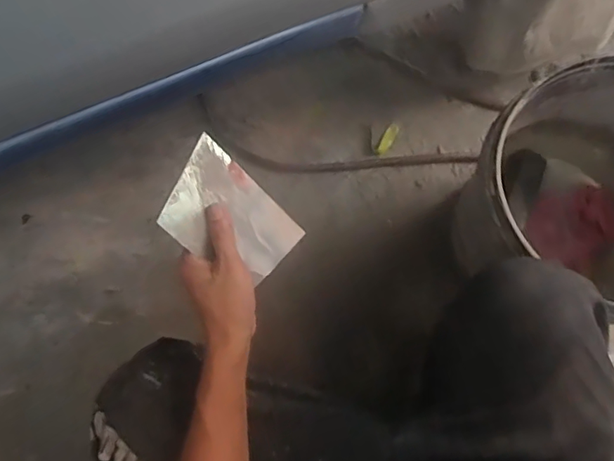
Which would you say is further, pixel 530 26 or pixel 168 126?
pixel 168 126

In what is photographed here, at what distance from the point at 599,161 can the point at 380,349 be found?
449 millimetres

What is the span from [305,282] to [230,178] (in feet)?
1.142

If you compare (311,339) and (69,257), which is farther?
(69,257)

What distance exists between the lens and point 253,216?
20.37 inches

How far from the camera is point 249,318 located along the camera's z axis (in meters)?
0.466

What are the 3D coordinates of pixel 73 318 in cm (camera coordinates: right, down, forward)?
(-41.2, 15.6, 89.1)

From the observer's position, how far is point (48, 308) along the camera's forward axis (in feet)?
2.968

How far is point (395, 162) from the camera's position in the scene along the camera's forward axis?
917mm

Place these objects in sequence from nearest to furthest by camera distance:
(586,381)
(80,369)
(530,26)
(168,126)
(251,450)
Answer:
(586,381), (251,450), (530,26), (80,369), (168,126)

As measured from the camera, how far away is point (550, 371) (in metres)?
0.414

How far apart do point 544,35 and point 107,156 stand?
2.479ft

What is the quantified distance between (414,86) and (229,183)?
58.4 cm

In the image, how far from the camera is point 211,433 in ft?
1.376

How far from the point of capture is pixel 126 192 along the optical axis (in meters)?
0.902

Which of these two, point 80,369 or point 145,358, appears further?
point 80,369

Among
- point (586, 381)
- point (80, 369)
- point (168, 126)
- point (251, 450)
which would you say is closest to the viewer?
point (586, 381)

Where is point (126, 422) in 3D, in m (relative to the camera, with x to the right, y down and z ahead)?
(-0.169, 0.179, 0.472)

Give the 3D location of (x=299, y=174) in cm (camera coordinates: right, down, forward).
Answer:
(-1.3, -10.1, 91.1)

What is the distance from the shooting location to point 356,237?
2.808ft

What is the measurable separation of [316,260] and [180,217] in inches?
15.65

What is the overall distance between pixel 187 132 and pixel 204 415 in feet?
2.175

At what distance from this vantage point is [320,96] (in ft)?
3.212
